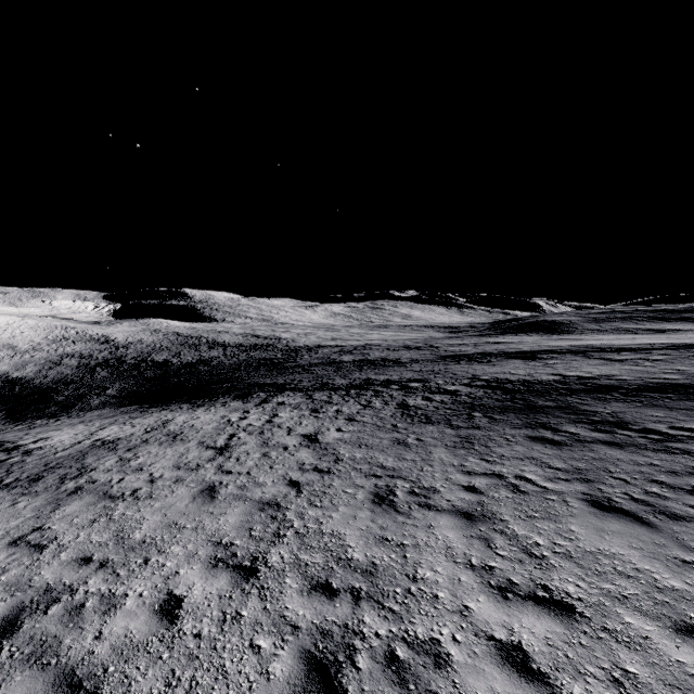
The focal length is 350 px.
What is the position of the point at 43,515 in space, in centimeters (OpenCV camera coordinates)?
(-667, 371, 763)

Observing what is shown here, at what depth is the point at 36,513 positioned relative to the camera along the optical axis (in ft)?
25.5

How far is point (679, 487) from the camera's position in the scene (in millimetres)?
6840

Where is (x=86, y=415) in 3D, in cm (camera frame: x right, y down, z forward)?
(-2755, 727, 3666)

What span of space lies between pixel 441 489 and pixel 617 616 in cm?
379

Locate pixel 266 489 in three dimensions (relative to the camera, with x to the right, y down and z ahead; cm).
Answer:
(-193, 340, 828)

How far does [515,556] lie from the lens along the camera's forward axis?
16.9 ft

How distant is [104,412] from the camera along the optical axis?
1459 inches

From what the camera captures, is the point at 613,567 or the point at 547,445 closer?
the point at 613,567

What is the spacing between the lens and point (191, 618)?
429cm

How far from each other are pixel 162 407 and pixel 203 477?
25882 millimetres

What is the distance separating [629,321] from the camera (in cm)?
7356

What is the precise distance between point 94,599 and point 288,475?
480 cm

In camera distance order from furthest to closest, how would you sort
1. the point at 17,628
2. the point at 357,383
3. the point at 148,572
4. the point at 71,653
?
1. the point at 357,383
2. the point at 148,572
3. the point at 17,628
4. the point at 71,653

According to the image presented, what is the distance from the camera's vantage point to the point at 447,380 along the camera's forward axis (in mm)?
23562

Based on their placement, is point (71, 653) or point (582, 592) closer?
point (71, 653)

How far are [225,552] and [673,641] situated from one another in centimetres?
581

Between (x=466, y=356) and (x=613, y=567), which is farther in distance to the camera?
(x=466, y=356)

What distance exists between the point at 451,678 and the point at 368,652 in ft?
2.80

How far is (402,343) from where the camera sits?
68.8 m

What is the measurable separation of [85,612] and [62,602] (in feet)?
1.67

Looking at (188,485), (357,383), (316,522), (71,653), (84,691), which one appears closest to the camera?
(84,691)

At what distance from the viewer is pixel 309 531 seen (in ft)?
20.4
